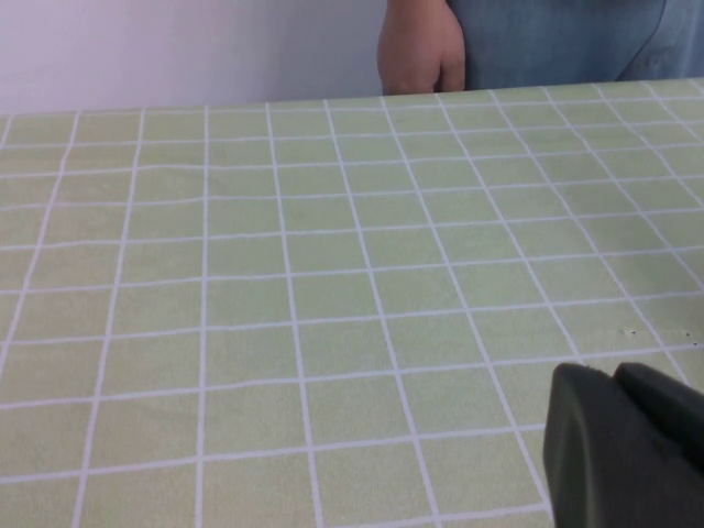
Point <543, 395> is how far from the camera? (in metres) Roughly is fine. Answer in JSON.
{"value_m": 0.35}
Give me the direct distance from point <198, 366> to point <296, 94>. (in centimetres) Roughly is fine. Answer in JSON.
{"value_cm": 51}
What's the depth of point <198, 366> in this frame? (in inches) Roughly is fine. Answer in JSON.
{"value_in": 14}
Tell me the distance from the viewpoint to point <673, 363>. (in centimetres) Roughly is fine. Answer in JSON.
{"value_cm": 36}
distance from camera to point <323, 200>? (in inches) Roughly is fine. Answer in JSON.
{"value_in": 18}
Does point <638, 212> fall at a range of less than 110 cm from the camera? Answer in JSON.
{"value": true}
